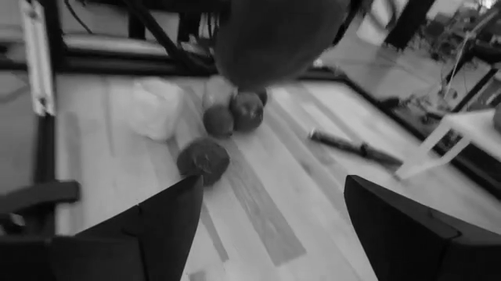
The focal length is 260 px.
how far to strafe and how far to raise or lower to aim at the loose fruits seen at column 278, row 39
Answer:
0.002 m right, then 0.059 m up
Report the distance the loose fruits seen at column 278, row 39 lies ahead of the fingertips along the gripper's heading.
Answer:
0.027 m
